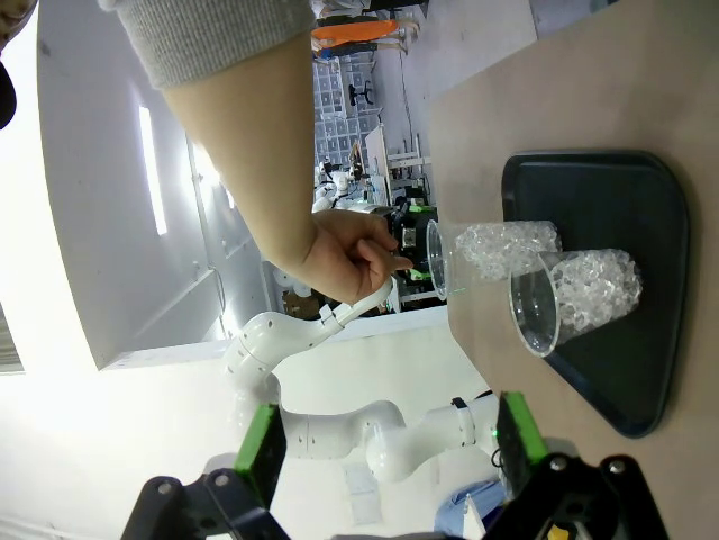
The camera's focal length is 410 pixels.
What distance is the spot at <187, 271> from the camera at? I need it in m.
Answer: Approximately 3.41 m
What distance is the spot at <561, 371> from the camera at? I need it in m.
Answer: Approximately 0.45 m
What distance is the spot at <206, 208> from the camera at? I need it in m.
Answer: Approximately 4.05 m
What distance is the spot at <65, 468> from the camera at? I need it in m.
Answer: Approximately 2.05 m
